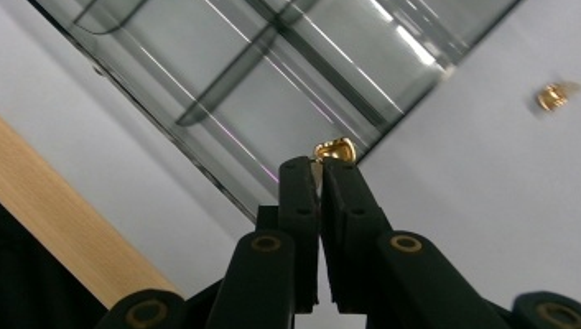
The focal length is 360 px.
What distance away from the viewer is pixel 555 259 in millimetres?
167

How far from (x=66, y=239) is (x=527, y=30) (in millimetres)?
252

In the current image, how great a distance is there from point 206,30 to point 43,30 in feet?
0.255

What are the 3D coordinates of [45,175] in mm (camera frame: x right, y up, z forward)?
(-132, -6, 189)

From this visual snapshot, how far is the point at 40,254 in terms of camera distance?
0.710 ft

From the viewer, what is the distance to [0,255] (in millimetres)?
222

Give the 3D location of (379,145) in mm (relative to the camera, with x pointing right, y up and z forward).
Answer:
(41, 9, 167)

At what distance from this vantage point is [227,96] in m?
0.167

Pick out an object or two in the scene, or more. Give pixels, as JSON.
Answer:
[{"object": "small brass-coloured metal fitting", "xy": [334, 148]}]

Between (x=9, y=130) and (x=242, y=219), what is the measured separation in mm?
136

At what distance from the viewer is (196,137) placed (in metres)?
0.168

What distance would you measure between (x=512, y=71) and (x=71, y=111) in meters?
0.207

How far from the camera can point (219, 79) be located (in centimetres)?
16.7

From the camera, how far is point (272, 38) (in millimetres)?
165

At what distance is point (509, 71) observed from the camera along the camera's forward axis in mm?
164
